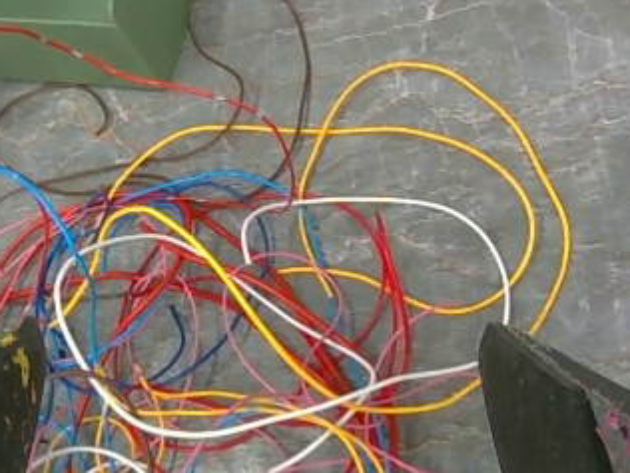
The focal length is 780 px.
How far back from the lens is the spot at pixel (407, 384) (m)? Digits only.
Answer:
0.318
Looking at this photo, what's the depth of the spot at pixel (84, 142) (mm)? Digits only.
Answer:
401
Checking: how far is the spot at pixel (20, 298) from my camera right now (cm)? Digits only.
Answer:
37.2
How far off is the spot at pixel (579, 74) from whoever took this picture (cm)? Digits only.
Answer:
35.4
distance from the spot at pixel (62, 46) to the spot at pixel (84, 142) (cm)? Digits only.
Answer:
5.2
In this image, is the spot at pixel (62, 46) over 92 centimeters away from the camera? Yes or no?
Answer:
no
